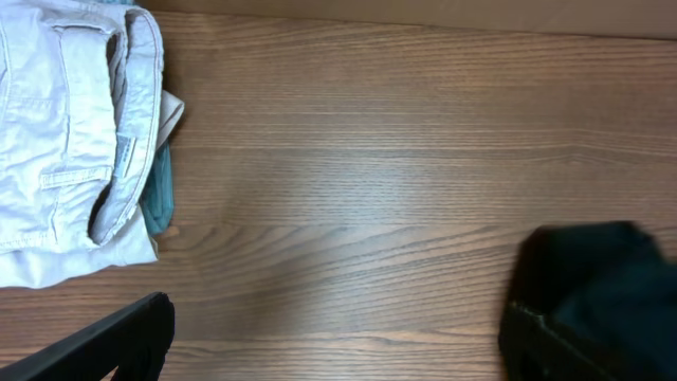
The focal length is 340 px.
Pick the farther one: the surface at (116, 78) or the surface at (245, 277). That would be the surface at (245, 277).
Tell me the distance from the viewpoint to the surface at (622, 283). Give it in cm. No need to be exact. About 38 centimeters.
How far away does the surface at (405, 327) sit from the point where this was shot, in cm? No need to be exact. About 40 centimeters.
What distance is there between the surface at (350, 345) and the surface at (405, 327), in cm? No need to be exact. I get 7 centimeters.
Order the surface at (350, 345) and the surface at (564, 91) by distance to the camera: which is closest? That would be the surface at (350, 345).
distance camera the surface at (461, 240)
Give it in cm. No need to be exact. 42 centimeters from the camera.
